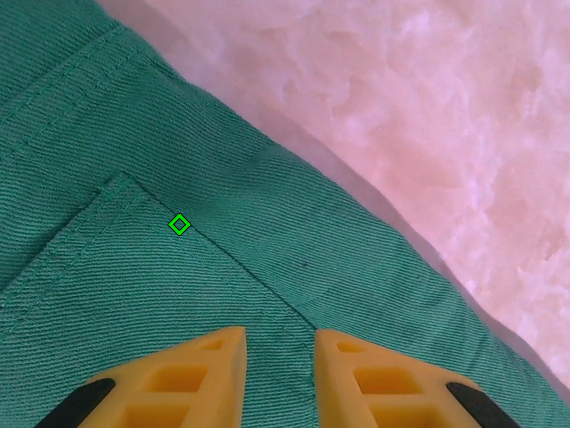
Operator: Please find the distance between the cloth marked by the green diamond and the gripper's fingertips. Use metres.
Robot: Approximately 0.066 meters.
